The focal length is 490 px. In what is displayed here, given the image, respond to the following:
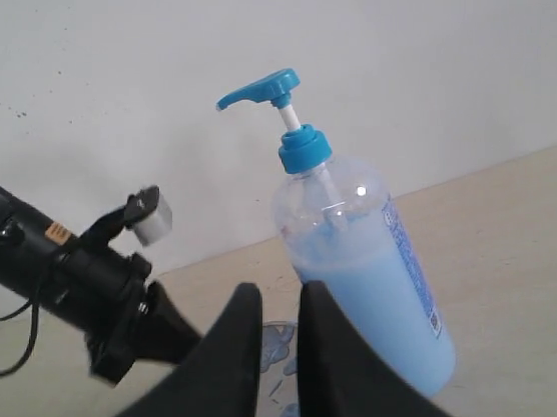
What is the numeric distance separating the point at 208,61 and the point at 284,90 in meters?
0.402

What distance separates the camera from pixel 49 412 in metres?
0.606

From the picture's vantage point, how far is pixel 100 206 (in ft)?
2.531

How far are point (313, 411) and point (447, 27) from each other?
577mm

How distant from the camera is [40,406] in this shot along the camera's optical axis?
0.628m

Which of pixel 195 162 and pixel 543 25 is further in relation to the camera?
pixel 195 162

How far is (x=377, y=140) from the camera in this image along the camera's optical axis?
65.5cm

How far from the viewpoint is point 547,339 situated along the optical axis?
1.241 ft

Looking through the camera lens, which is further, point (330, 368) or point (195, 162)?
point (195, 162)

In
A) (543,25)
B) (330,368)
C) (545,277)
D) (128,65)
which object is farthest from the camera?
(128,65)

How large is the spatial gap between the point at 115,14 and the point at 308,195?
1.506 ft

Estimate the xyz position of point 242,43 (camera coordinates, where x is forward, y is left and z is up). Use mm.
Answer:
(619, 45, 210)

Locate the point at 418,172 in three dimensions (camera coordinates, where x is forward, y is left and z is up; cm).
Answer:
(67.0, -19.0, 4.9)

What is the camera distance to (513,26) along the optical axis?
0.565 meters

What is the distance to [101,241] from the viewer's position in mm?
377

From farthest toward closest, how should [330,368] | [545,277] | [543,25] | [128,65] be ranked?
[128,65], [543,25], [545,277], [330,368]

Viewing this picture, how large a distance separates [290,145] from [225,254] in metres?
0.524

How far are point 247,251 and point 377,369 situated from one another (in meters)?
0.682

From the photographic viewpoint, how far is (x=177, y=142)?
0.700 meters

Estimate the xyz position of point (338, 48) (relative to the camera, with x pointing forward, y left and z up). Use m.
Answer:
(0.604, -0.074, 0.199)

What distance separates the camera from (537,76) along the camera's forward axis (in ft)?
1.930

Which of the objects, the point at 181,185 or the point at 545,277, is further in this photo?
the point at 181,185

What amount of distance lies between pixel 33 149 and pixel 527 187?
676mm
